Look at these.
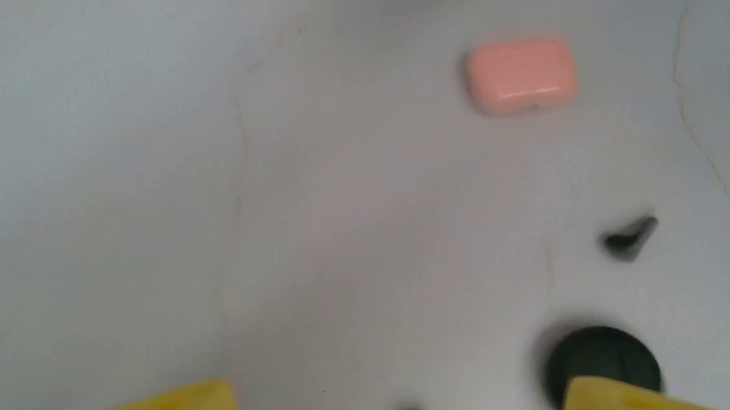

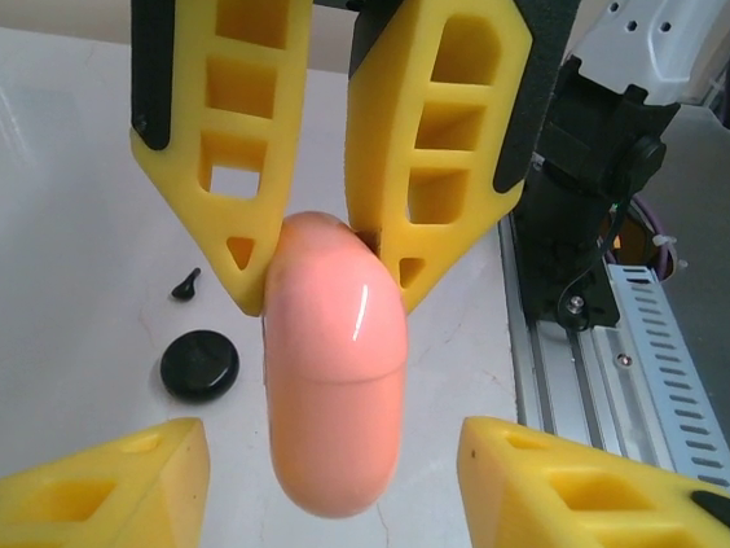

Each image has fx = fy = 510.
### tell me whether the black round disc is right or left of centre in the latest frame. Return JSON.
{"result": "left"}

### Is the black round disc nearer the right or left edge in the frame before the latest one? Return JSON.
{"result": "right"}

